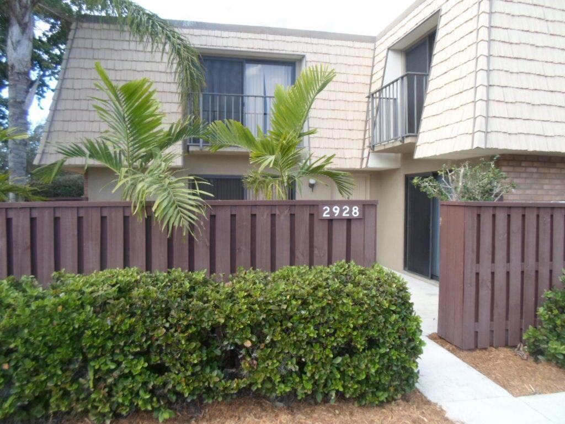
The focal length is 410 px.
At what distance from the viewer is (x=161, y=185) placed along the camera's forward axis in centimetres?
374

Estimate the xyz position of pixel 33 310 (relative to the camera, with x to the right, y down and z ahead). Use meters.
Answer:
(-1.74, 0.69, 2.88)

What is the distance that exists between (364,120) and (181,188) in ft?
21.3

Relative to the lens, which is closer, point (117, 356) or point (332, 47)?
point (117, 356)

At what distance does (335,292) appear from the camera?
333 cm

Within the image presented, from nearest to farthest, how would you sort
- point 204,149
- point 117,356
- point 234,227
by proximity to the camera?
point 117,356
point 234,227
point 204,149

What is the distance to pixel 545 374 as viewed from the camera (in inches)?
161

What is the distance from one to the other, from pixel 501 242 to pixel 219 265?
10.4 feet

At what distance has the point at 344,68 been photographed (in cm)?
938

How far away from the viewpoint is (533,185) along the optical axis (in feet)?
20.7

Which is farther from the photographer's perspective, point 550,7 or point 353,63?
point 353,63

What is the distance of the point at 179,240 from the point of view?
4.00 metres

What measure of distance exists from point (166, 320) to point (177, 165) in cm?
540

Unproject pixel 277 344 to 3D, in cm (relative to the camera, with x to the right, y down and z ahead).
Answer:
(-4, 103, 319)

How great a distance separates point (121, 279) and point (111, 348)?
51cm

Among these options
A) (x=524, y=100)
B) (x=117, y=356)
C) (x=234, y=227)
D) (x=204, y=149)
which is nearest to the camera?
(x=117, y=356)

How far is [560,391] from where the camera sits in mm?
3824

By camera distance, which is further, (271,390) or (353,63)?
(353,63)

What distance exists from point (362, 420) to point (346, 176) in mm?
2855

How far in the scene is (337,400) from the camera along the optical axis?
3.43 meters

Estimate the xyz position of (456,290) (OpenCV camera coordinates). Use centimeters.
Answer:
(196, 88, 465)

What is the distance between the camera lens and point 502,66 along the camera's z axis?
5.86m

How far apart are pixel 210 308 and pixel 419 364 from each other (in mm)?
2408
